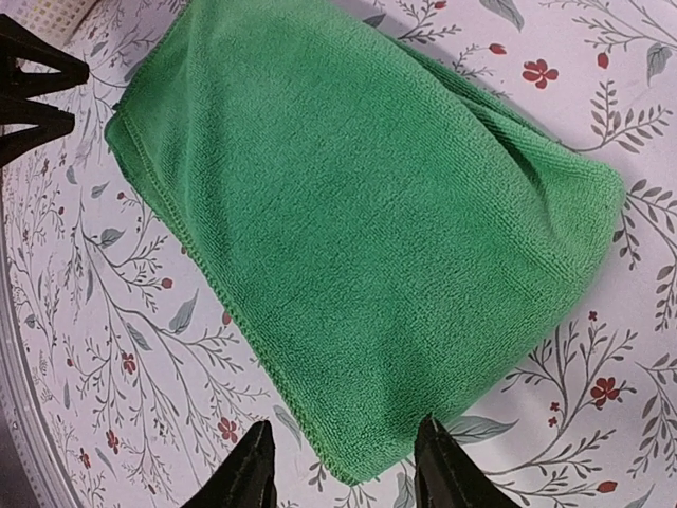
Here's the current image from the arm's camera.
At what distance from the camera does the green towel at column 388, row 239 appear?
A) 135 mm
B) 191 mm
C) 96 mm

A)

